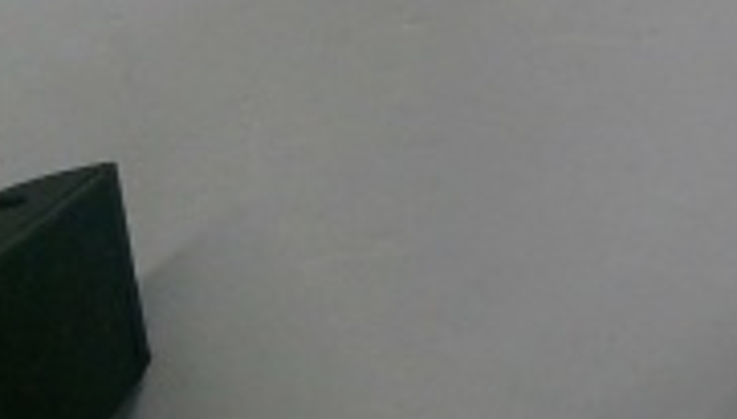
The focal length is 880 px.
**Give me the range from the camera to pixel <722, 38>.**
Around 10.9 cm

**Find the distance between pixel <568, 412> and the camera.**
Around 9.1 cm

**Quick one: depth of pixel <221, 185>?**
Around 10.8 cm

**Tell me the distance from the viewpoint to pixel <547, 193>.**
Around 10.2 cm

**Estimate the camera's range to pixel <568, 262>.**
Around 9.8 cm

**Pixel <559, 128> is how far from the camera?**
Around 10.6 cm

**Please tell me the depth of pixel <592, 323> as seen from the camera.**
Around 9.5 cm

